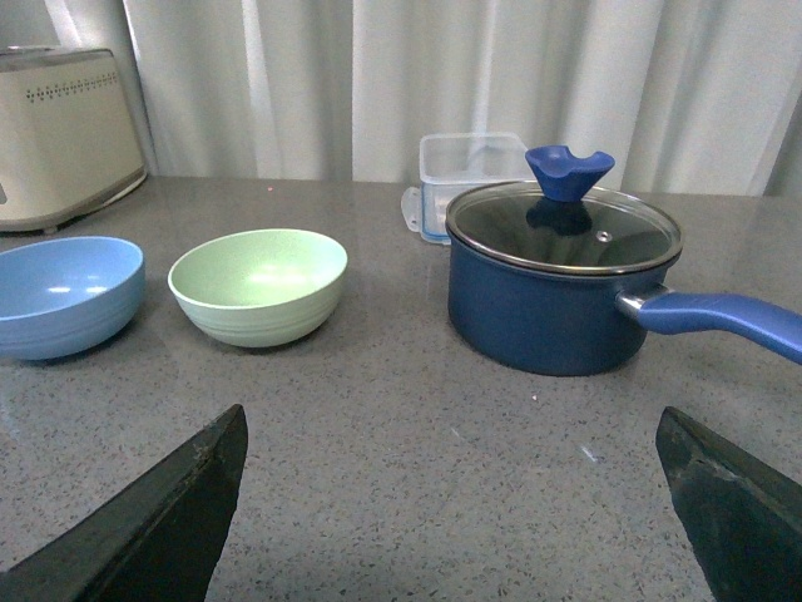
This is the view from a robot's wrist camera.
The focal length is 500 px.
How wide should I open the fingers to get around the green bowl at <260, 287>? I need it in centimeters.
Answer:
roughly 12.2 cm
